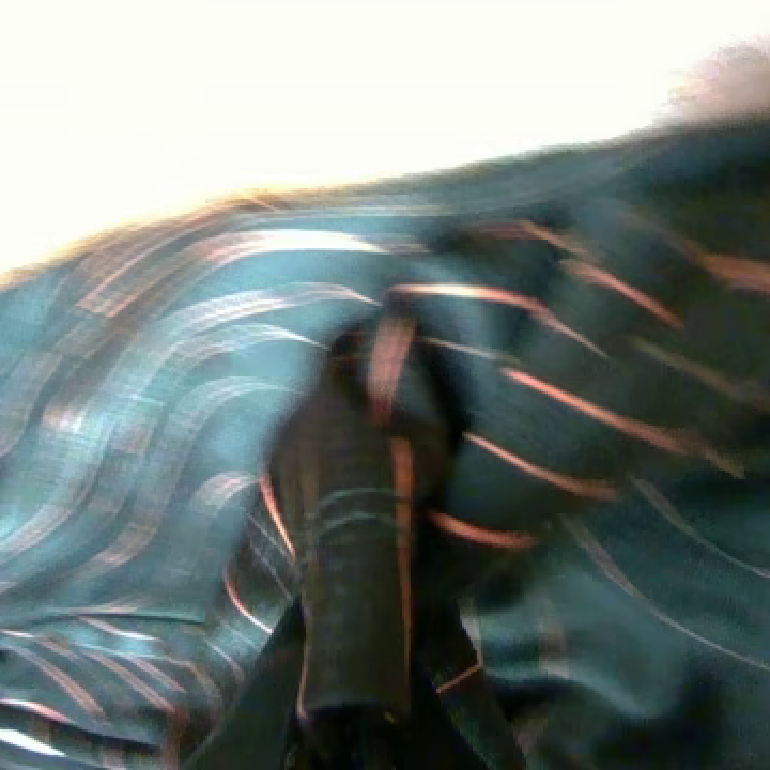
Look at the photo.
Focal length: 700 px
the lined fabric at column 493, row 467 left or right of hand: right
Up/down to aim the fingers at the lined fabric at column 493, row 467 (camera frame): up
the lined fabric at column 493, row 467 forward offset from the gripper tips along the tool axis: 1.0 inches
